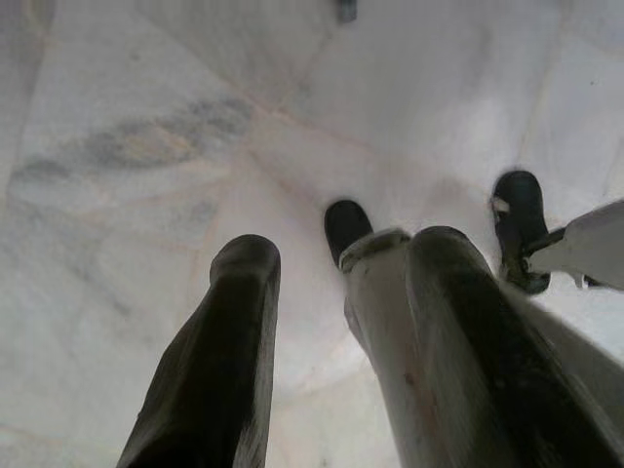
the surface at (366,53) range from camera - 565 mm
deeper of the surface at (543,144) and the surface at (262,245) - The surface at (543,144)
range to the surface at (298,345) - 615 mm
